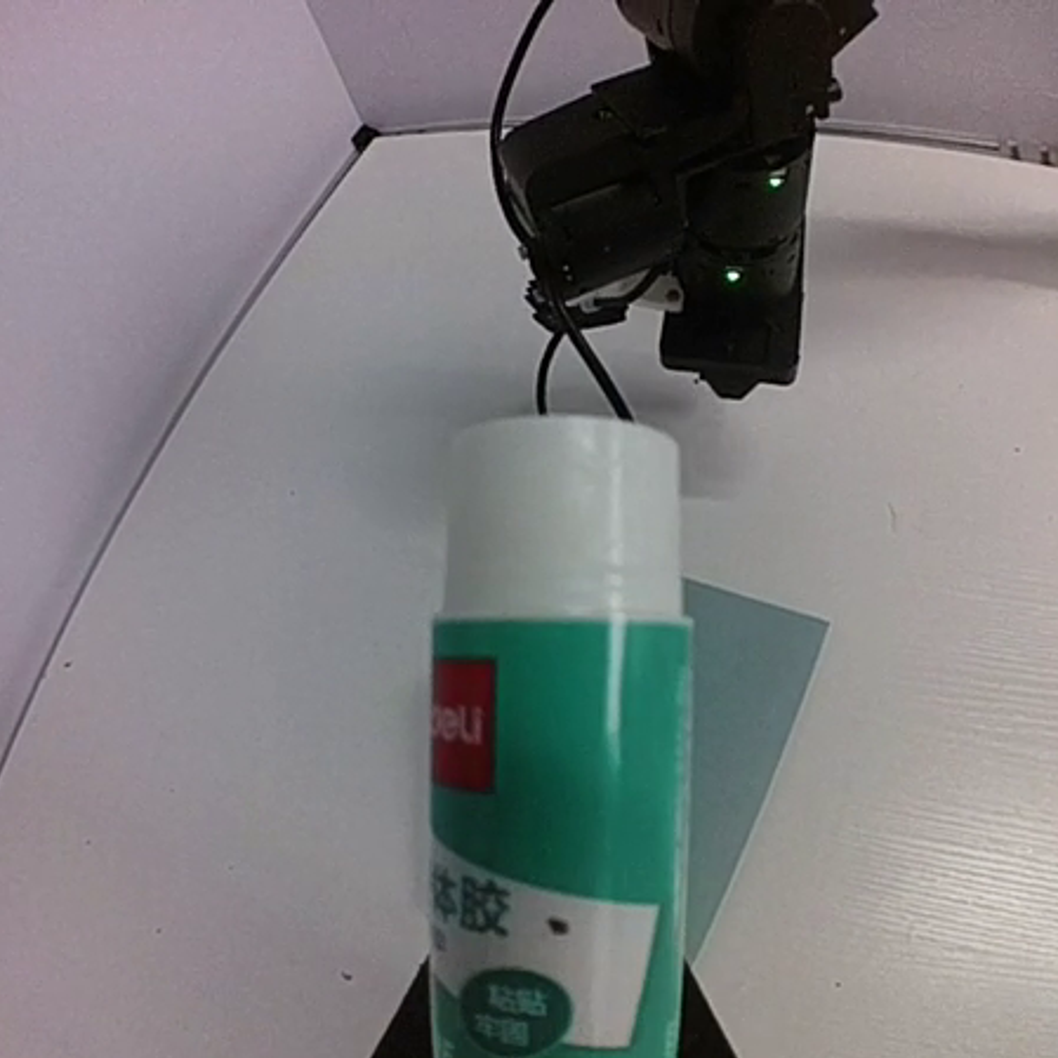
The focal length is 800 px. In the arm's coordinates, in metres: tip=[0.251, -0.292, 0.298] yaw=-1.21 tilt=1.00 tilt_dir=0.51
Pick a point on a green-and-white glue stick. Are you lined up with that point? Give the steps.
Green-and-white glue stick: at (561, 637)
Going straight down, the gripper lands at: (555, 966)
Offset right in the picture ≈ 0.015 m
Offset up in the picture ≈ 0.019 m
Picture right, in the arm's axes = (cos(yaw), sin(yaw)) = (cos(-1.21), sin(-1.21)) = (0.353, -0.936)
Picture up, in the arm's axes = (-sin(yaw), cos(yaw)) = (0.936, 0.353)
Move = offset right · picture right + offset up · picture up = 0.015 · (0.353, -0.936) + 0.019 · (0.936, 0.353) = (0.023, -0.007) m
Target = tip + move = (0.251, -0.292) + (0.023, -0.007) = (0.274, -0.299) m
Distance to move = √(0.023² + (-0.007)²) = 0.024 m
Lined up (within 0.02 m)? 0.024 ≥ 0.02, so no
